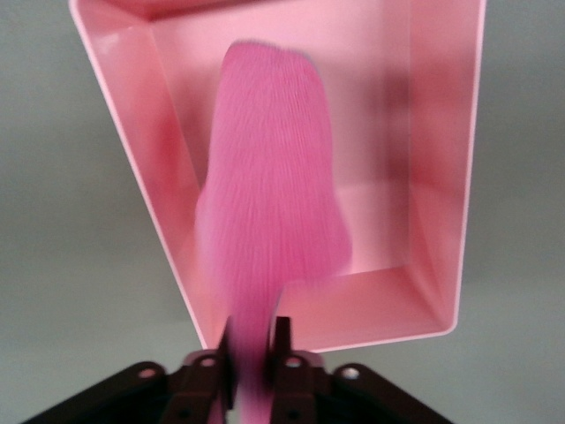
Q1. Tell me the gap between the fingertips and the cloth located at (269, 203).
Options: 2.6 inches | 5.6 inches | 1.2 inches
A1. 2.6 inches

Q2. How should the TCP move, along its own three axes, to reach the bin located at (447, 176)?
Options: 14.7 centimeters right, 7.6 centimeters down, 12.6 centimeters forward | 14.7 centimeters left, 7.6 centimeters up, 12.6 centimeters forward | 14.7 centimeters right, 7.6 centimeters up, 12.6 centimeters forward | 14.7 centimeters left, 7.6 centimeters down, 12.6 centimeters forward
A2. 14.7 centimeters right, 7.6 centimeters up, 12.6 centimeters forward

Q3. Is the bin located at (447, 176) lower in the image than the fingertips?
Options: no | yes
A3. no

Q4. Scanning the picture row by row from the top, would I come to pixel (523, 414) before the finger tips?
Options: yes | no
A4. no

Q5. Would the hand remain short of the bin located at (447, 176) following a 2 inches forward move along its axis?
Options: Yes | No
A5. Yes

